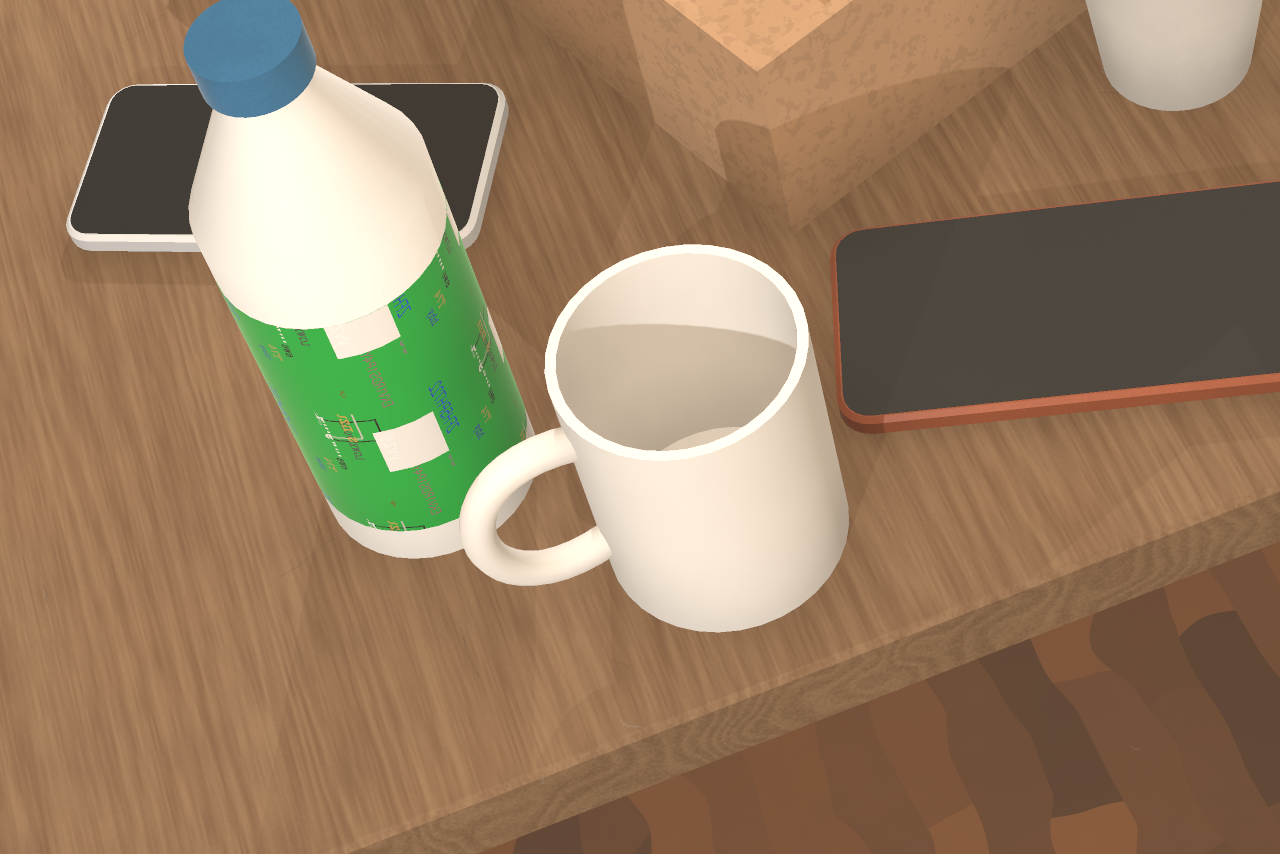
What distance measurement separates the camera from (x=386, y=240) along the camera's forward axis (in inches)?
27.31

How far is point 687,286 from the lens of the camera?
745mm

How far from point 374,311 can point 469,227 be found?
156mm

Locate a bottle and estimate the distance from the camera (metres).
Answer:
[348,282], 0.695 metres

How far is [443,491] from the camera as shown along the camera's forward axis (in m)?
0.773

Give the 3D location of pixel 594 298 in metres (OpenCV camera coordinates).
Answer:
(-0.012, -0.035, 0.735)

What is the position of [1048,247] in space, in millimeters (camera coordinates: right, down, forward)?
(122, -54, 810)

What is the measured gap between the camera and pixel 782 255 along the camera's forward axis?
0.838 m

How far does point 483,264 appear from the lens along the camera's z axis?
2.816 ft

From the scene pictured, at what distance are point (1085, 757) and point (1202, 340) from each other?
0.905 m

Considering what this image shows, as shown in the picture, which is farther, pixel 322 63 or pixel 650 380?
pixel 322 63

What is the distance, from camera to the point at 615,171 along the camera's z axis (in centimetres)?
87.1

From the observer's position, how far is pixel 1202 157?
83.0 centimetres

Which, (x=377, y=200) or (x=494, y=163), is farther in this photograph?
(x=494, y=163)

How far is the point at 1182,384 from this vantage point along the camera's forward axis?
2.539 ft

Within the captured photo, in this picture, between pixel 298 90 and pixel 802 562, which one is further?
pixel 802 562

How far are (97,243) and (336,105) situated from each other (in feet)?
0.750

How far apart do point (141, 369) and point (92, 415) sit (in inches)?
0.85
